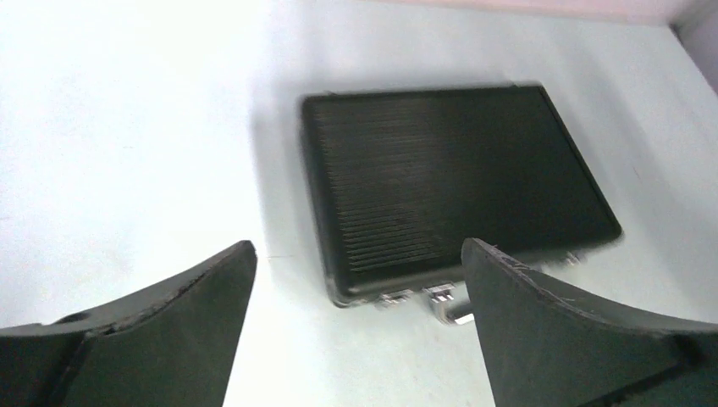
Operator: Estimate the camera's range to the surface at (585, 170). Give it in inches. Round it. Reply in plain English.
Robot: Depth: 15 inches.
Operator: What's the range from the camera to the surface at (622, 277) (inches)? Round it. Reply in plain English.
Robot: 17 inches, roughly.
Operator: Which is nearer in depth, the surface at (30, 37) or the surface at (113, 218)? Reply in plain English.
Robot: Looks like the surface at (113, 218).
